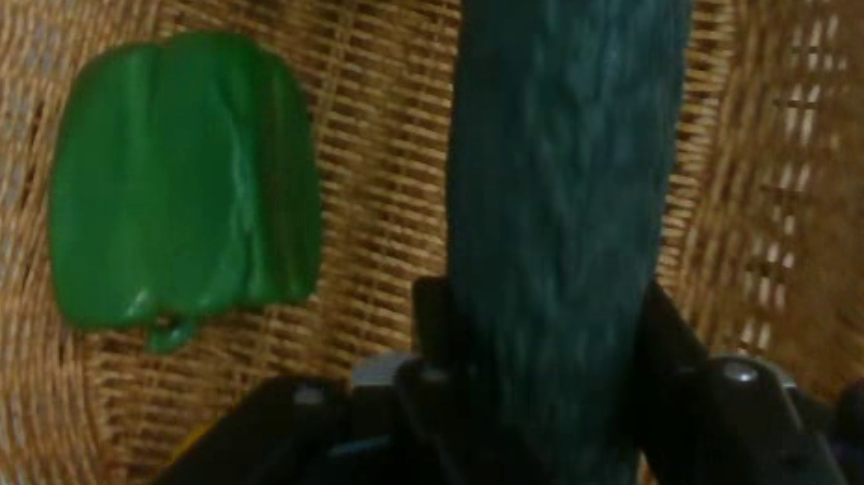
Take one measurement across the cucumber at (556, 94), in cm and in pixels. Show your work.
Real span ≈ 2.9 cm
Edges: (454, 87), (678, 103)
Span in pixels = sqrt((678 - 454)^2 + (103 - 87)^2) = 225 px
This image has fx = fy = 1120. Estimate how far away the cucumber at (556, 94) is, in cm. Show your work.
Distance = focal length * real span / span in pixels = 1120 * 2.9 / 225 = 14.4 cm
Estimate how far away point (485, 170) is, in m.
0.15
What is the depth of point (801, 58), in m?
0.30
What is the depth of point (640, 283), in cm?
15.2
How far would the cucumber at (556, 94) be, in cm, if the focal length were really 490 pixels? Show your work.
Distance = focal length * real span / span in pixels = 490 * 2.9 / 225 = 6.3 cm
